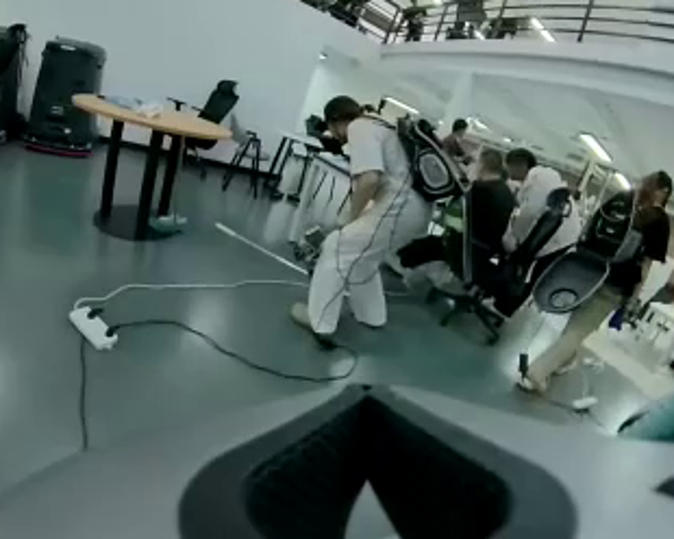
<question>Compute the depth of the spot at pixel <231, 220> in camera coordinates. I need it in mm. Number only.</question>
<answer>2585</answer>
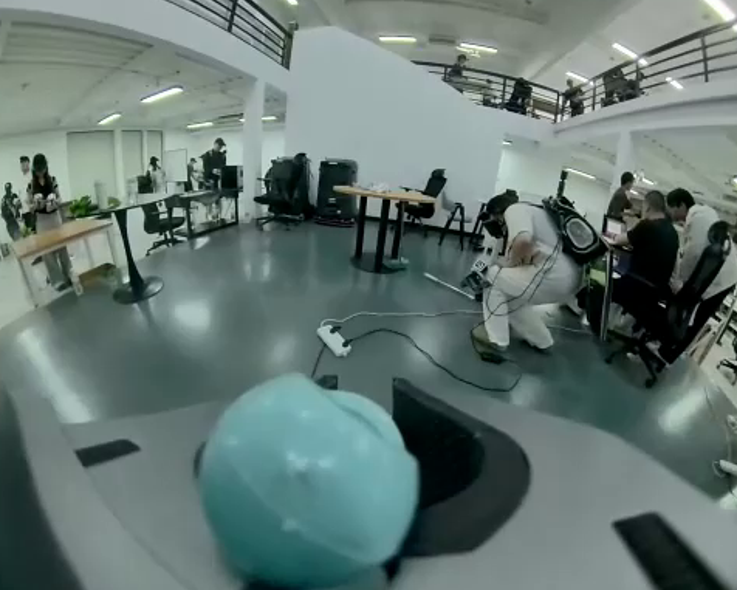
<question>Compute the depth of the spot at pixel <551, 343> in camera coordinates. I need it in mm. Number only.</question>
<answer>1316</answer>
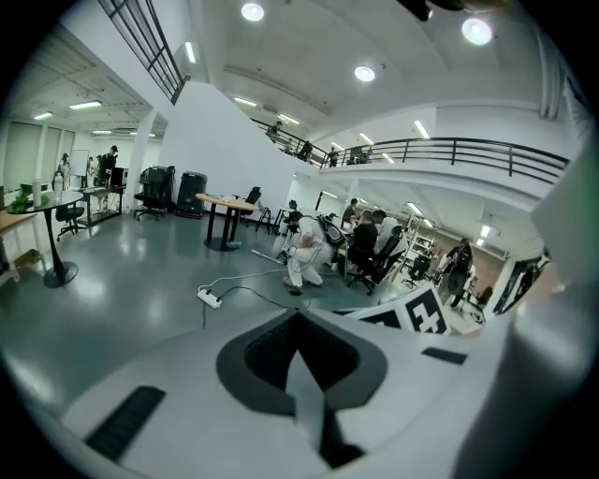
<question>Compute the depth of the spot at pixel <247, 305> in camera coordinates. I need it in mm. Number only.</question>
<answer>1214</answer>
